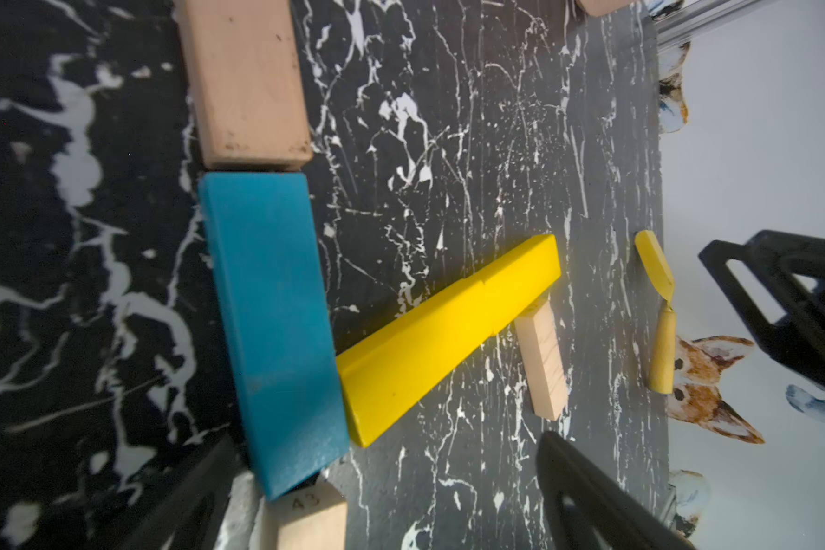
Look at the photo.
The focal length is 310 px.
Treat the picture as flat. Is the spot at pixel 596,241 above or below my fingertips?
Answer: Above
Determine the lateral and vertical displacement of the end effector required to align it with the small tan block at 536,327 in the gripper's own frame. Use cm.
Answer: 9.5 cm to the right, 3.1 cm down
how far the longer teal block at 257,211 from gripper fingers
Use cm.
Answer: Roughly 7.6 cm
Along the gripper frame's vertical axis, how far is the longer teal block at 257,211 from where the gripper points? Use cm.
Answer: 6.2 cm up
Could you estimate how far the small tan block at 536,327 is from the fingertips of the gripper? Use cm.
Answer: Roughly 14.0 cm
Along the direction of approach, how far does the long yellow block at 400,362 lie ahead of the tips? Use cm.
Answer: Roughly 3.1 cm
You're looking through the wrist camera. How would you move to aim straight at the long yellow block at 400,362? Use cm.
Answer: 0.5 cm to the right, 0.3 cm up
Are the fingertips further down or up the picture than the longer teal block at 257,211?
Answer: Down
